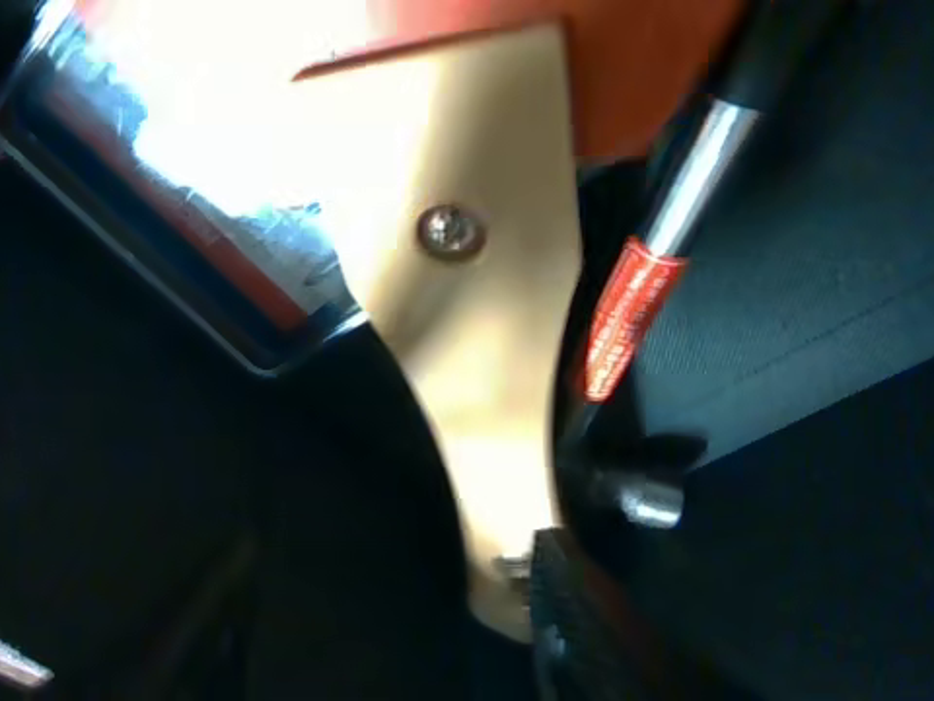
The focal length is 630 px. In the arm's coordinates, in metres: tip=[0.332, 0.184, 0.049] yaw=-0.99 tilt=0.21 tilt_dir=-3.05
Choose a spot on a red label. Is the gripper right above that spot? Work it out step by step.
Red label: pixel (645, 275)
Spot straight below the gripper: (416, 372)
Gap right in the image ≈ 0.036 m
Gap up in the image ≈ 0.037 m
Image right, in the arm's axes = (cos(yaw), sin(yaw)) = (cos(-0.99), sin(-0.99)) = (0.549, -0.836)
Image up, in the arm's axes = (-sin(yaw), cos(yaw)) = (0.836, 0.549)
Move = gap right · image right + gap up · image up = 0.036 · (0.549, -0.836) + 0.037 · (0.836, 0.549) = (0.051, -0.010) m
New position = tip + move = (0.332, 0.184) + (0.051, -0.010) = (0.383, 0.174) m
Length of the move = √(0.051² + (-0.010)²) = 0.052 m
Lined up (within 0.02 m)? 0.052 ≥ 0.02, so no
